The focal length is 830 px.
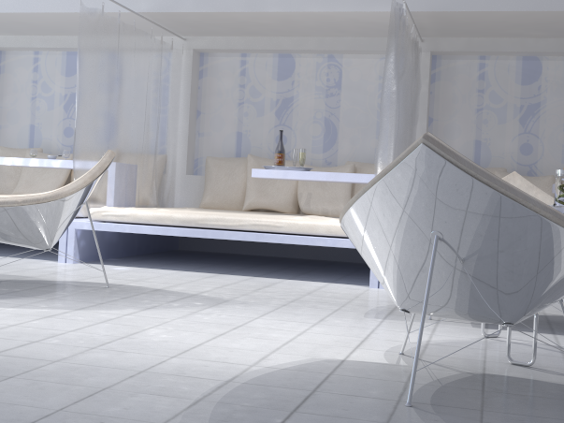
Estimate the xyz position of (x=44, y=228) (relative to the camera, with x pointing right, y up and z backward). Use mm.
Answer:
(-1198, -87, -4186)

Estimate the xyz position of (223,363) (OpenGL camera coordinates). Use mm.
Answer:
(-193, -496, -2723)

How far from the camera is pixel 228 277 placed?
5.48 metres

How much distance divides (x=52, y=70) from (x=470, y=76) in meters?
4.11

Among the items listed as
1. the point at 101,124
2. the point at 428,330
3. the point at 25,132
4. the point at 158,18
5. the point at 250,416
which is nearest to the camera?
the point at 250,416

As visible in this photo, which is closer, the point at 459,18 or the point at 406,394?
the point at 406,394

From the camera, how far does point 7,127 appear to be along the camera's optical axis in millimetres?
8457

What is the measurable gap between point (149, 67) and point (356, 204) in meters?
4.82

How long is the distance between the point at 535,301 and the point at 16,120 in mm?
7013

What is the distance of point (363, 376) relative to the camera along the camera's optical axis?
2.64 m

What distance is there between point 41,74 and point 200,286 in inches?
173

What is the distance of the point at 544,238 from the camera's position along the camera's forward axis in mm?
2316

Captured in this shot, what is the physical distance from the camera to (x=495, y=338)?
11.7 ft

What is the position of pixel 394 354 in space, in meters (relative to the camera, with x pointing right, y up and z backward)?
(0.41, -0.52, -3.06)

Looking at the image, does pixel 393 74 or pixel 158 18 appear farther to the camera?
pixel 158 18

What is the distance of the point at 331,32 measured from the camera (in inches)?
283

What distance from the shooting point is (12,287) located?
4.35 meters

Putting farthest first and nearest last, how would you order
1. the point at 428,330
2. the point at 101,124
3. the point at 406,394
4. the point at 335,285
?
1. the point at 101,124
2. the point at 335,285
3. the point at 428,330
4. the point at 406,394

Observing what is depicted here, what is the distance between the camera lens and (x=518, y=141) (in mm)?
7203

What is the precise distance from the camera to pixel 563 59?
7107 millimetres

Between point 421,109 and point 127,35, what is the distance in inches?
102

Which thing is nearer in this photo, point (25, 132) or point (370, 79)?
point (370, 79)

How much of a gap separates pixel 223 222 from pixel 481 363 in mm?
2864
